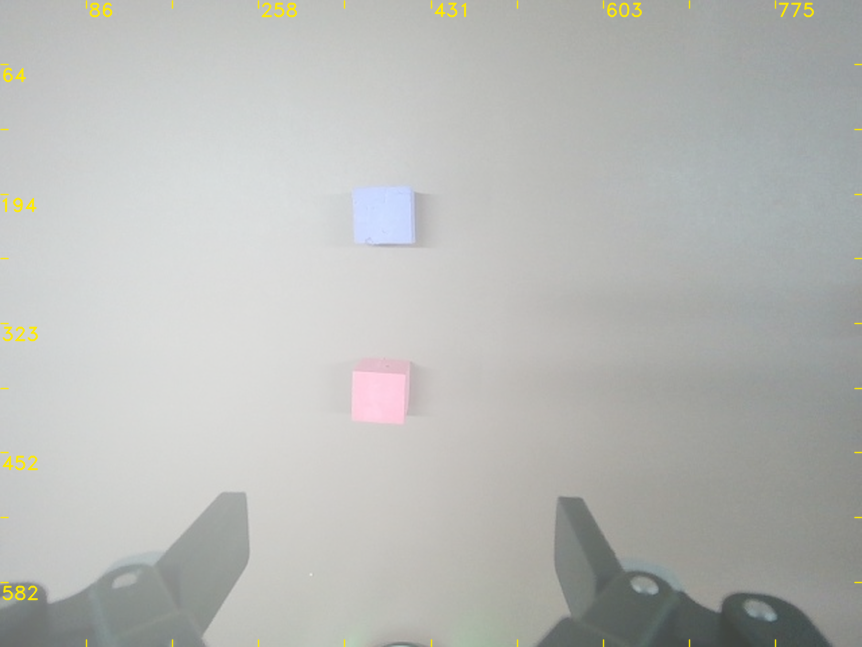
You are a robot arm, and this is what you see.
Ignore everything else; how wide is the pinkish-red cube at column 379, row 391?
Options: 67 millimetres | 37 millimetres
67 millimetres
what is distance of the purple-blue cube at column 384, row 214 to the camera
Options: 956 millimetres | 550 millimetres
550 millimetres
